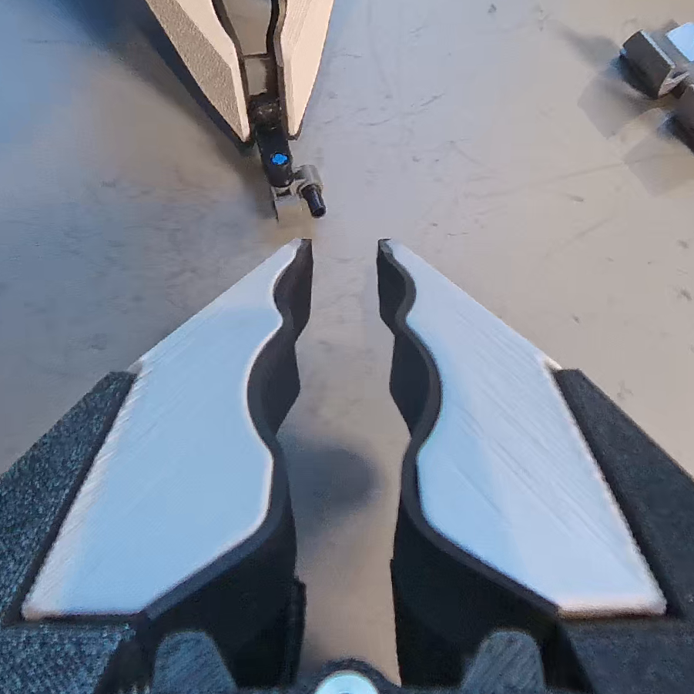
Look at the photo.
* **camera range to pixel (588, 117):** 22.2 cm.
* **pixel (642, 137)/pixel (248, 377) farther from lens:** Pixel (642, 137).
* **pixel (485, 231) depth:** 19.5 cm.
